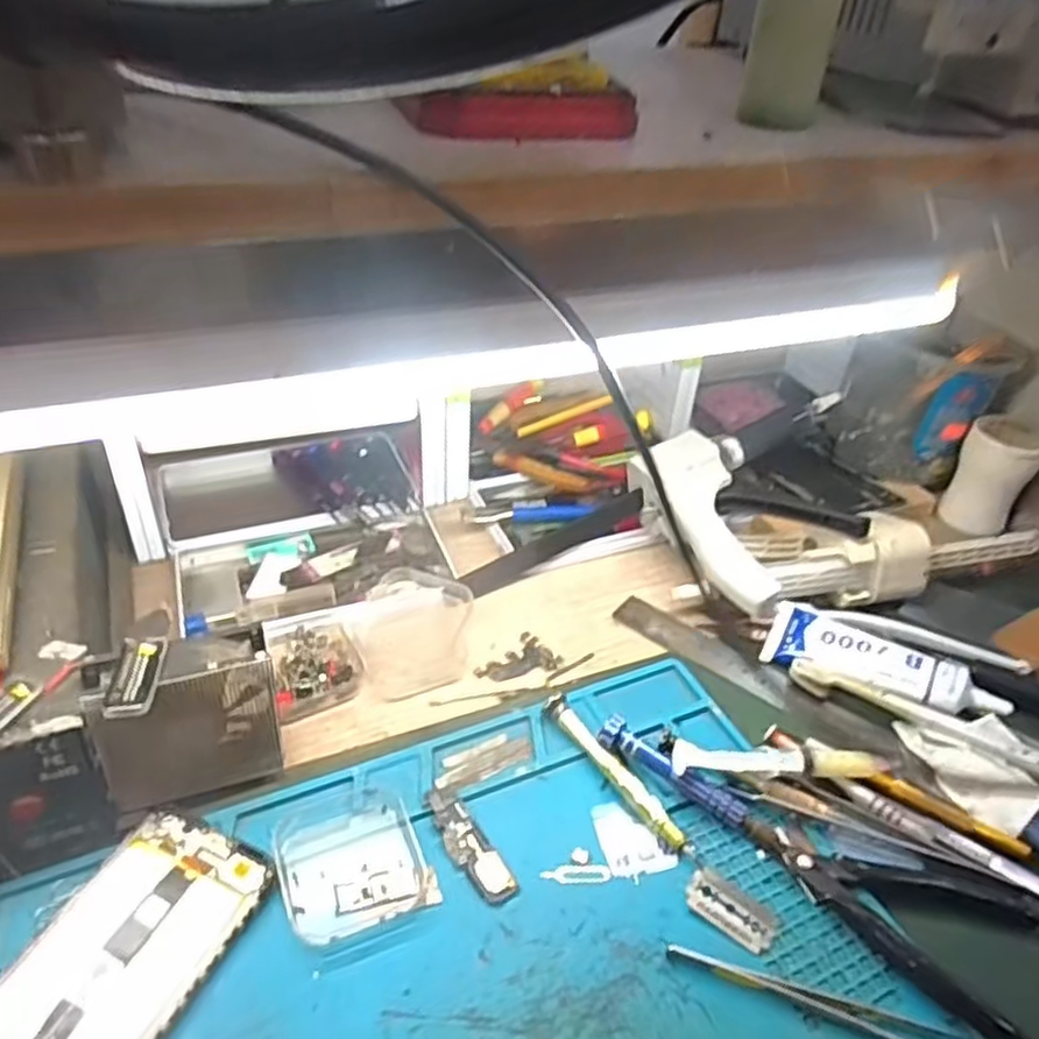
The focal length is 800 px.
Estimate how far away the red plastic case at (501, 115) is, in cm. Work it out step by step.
Endpoints: (405, 119), (636, 113)
Physical span: about 9.2 cm
Apparent span = sqrt((636 - 405)^2 + (119 - 113)^2) = 231 px
Depth = focal length * physical span / apparent span = 800 * 9.2 / 231 = 31.9 cm
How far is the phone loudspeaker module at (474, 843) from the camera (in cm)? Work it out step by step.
Endpoints: (428, 793), (507, 900)
Physical span: about 6.6 cm
Apparent span = sqrt((507 - 428)^2 + (900 - 793)^2) = 133 px
Depth = focal length * physical span / apparent span = 800 * 6.6 / 133 = 39.7 cm
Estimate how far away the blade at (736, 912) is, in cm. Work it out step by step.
Endpoints: (688, 883), (773, 941)
Physical span: about 4.9 cm
Apparent span = sqrt((773 - 688)^2 + (941 - 883)^2) = 103 px
Depth = focal length * physical span / apparent span = 800 * 4.9 / 103 = 38.1 cm
